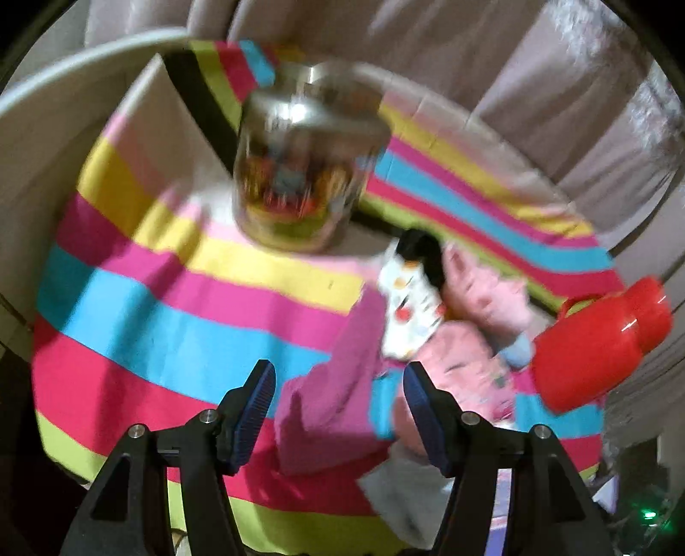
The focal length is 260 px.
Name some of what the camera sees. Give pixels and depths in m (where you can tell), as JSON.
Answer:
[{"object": "metal-lidded jar", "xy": [304, 167], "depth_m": 0.180}, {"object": "red flask", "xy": [600, 342]}, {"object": "magenta sock", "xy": [338, 385], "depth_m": 0.167}, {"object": "white patterned sock", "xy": [407, 308], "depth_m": 0.238}]

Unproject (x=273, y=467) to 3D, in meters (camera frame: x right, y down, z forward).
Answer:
(-0.044, 0.118, 0.147)

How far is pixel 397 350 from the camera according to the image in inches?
8.56

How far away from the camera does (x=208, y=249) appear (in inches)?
9.00

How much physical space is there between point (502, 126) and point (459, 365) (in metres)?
0.494

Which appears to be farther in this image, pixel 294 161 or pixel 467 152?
pixel 467 152

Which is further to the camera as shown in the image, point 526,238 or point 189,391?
point 526,238

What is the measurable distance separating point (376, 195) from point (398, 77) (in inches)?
9.85

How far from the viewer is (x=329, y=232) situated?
9.98 inches

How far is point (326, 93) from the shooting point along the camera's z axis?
0.146 meters

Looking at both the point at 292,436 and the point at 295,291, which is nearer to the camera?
the point at 292,436

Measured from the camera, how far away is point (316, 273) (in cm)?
25.4

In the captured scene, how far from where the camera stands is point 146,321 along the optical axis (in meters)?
0.162

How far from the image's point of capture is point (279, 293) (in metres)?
0.228

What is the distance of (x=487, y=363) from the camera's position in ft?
0.625

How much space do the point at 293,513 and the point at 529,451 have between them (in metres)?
0.155

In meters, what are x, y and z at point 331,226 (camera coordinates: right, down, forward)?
(-0.007, -0.064, 0.247)

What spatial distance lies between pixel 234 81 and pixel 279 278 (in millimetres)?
256
